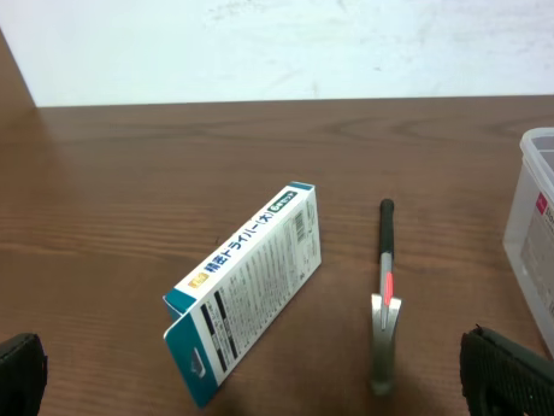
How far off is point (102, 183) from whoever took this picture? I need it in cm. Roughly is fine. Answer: 46 centimeters
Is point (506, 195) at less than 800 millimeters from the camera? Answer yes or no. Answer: Yes
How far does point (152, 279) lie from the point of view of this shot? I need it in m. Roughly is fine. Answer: 0.33 meters
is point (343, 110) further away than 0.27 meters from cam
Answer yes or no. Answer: Yes
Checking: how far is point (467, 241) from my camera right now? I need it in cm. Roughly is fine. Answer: 34 centimeters
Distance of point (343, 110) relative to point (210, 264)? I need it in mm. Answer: 404 millimeters
